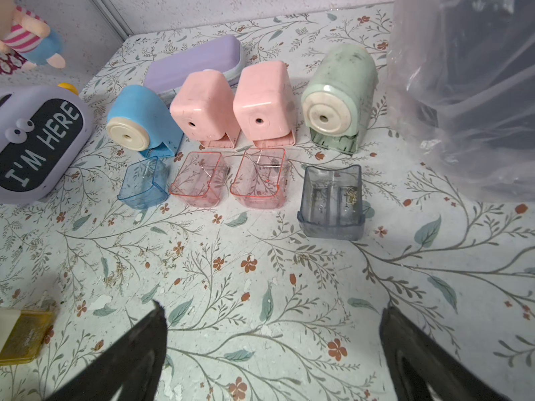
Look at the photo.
<question>Sideways move to line up with the amber tray @ [23, 336], please. (in inches) No need to be exact.</question>
<answer>11 inches to the left</answer>
<question>Using the camera on my hand, how far up or down is the amber tray @ [23, 336] from where I point? (in inches) No need to be exact.</question>
<answer>6 inches down</answer>
